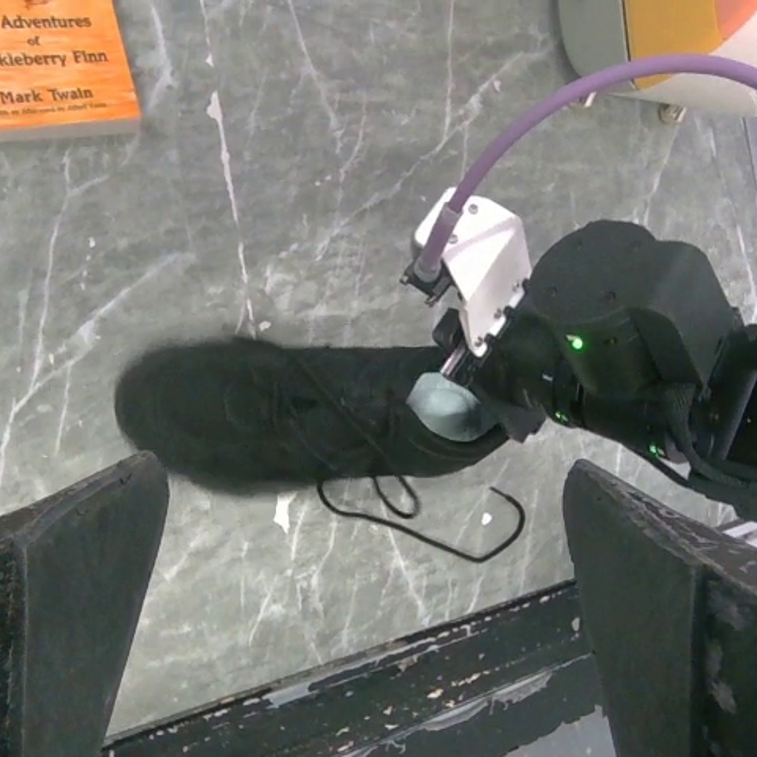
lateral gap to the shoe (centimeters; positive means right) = -9.0
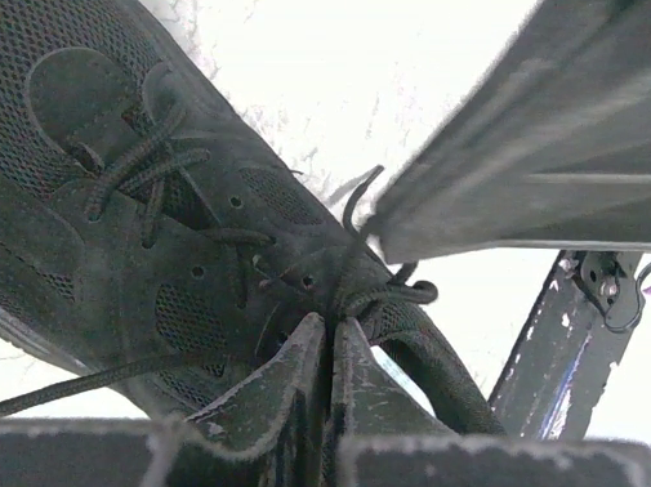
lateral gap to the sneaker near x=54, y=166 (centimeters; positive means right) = -6.9
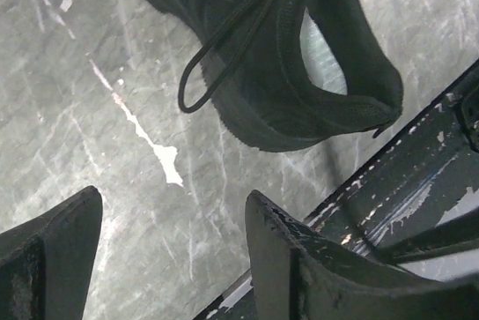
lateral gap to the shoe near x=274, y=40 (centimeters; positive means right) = +5.1
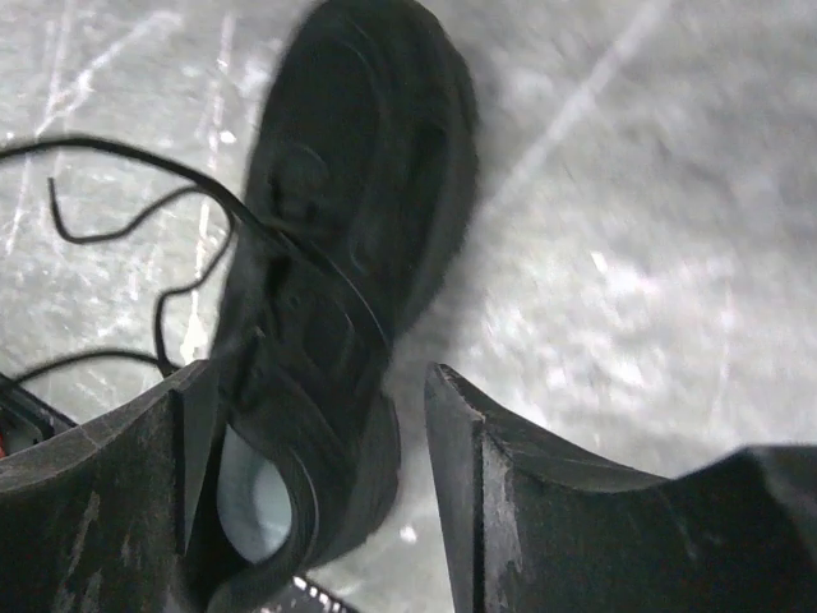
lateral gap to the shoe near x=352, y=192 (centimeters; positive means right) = +0.9
